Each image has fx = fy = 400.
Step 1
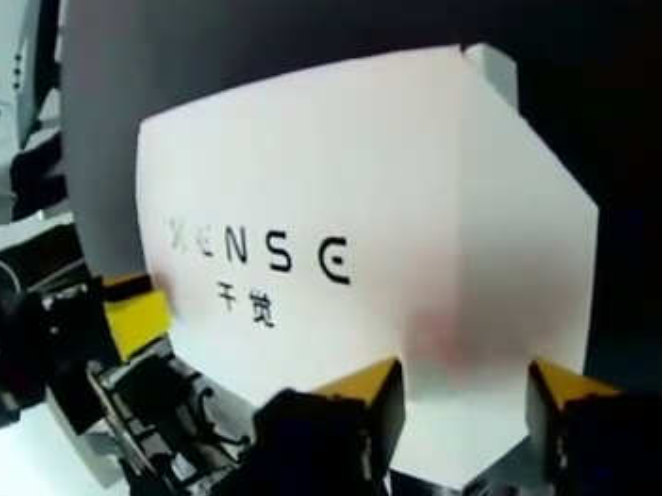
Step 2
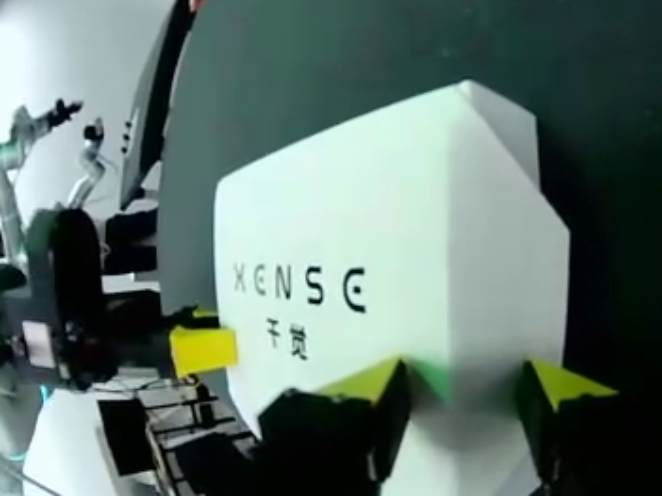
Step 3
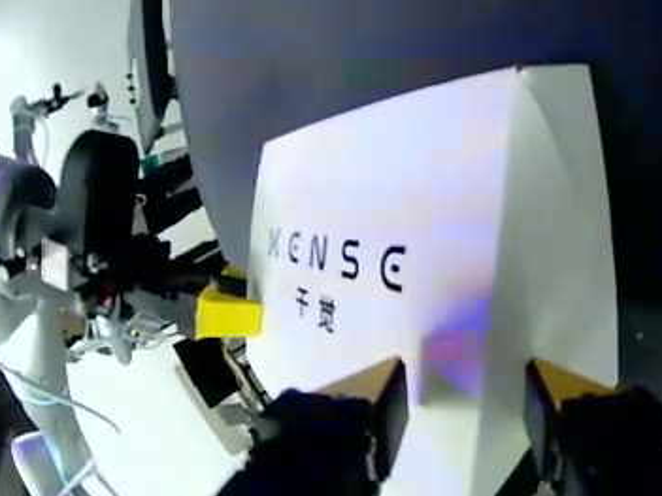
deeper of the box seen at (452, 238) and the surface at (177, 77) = surface at (177, 77)
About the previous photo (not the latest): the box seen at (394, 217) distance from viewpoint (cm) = 11.0
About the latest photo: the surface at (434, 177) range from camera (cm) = 11.8
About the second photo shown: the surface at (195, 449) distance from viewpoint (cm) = 234.9
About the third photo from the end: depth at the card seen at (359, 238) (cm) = 11.7
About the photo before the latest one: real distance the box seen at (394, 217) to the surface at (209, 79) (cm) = 47.1
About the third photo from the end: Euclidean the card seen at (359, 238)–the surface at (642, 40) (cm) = 10.9
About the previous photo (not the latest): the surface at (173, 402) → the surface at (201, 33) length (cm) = 227.5
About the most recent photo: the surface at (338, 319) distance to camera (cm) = 16.7
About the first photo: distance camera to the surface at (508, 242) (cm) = 10.1
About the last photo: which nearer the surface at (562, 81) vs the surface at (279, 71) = surface at (562, 81)
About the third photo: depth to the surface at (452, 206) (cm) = 11.2
